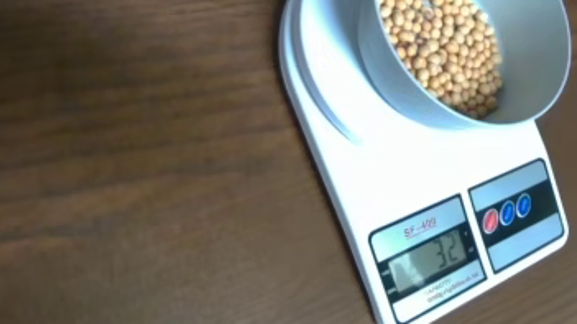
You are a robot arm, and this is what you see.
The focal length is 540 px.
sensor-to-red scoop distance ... not found
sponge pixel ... no sponge in this image
